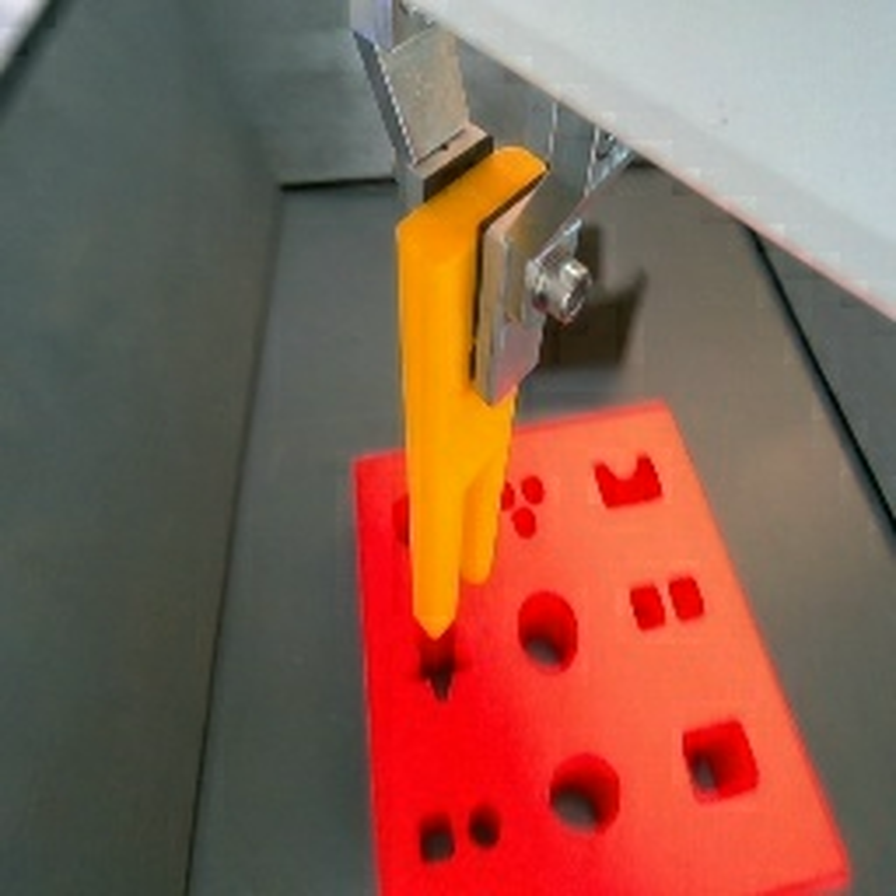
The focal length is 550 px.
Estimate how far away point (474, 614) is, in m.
0.327
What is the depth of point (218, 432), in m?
0.425
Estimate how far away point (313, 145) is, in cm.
59.6
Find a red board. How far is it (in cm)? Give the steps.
Location: (603, 715)
Opposite edges: (369, 670), (761, 647)
Apparent size = √((761 − 369)² + (670 − 647)²) = 393 px
Real size ≈ 22.6 cm
Depth = focal length × real size ÷ apparent size = 550 × 22.6 ÷ 393 = 31.6 cm
